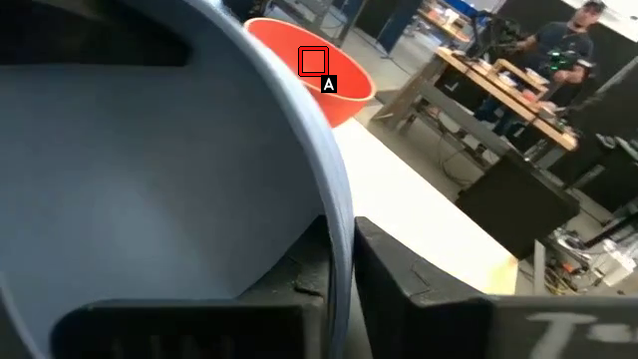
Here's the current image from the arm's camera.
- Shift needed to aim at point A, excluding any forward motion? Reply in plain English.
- Move the gripper 1.7 cm to the left and 5.3 cm up.
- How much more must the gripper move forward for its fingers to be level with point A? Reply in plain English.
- Approximately 33.2 cm.
